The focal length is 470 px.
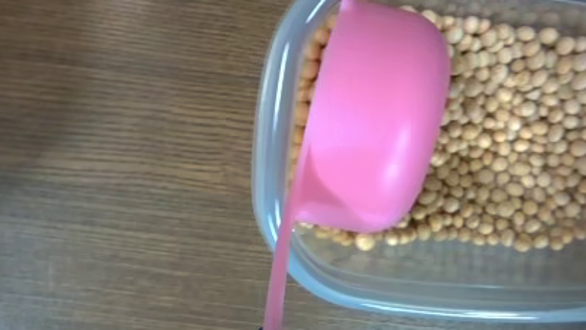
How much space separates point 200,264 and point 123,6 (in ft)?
0.40

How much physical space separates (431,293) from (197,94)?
0.13 m

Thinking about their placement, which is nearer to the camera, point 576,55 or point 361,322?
point 576,55

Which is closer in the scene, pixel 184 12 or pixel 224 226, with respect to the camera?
pixel 184 12

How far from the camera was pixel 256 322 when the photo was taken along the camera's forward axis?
234 mm

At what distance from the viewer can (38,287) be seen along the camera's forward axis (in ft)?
0.70

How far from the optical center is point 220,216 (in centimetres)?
22.1

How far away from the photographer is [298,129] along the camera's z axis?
15.1 centimetres

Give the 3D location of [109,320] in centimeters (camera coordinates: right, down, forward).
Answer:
(-9.1, 7.7, 22.3)

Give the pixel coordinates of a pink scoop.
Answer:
(372, 116)

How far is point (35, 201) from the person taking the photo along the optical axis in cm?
20.7

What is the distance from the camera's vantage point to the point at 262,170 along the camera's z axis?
0.482ft

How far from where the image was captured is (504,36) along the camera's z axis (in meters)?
0.19

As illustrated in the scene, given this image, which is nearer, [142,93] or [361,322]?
[142,93]

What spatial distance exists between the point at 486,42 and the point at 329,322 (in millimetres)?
149

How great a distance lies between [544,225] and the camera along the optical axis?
206 millimetres

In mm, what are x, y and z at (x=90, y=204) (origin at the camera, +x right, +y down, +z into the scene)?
(-94, 18, 211)

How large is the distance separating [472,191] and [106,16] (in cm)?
17.4
